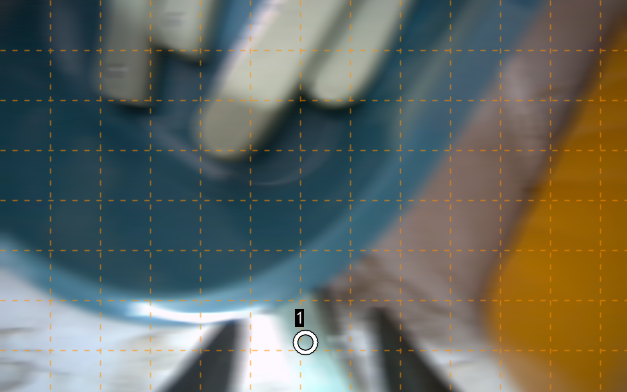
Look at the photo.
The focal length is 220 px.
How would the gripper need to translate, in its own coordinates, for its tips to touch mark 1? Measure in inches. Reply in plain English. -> 0.1 inches to the left, 0.4 inches down and 0.1 inches back to get there.
